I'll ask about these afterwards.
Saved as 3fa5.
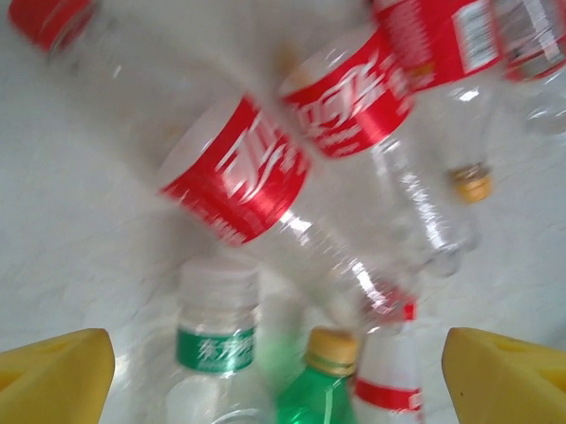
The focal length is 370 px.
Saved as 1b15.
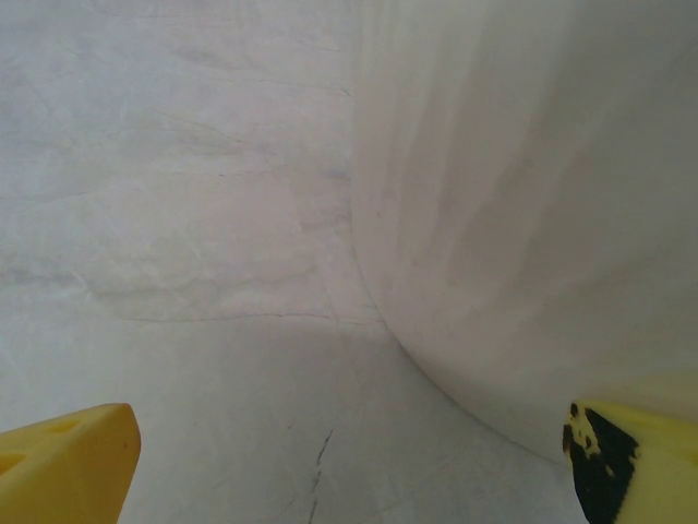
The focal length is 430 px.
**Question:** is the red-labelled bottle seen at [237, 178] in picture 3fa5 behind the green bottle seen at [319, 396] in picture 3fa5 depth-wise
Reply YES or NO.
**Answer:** NO

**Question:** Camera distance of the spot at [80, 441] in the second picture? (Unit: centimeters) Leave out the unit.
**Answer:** 7.5

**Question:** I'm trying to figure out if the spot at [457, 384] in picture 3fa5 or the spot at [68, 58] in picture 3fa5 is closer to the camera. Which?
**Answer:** spot at [457, 384] in picture 3fa5

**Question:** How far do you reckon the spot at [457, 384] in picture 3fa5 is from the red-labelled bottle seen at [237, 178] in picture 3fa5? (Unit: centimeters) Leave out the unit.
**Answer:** 10.3

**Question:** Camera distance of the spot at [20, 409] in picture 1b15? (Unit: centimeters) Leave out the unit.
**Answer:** 15.0

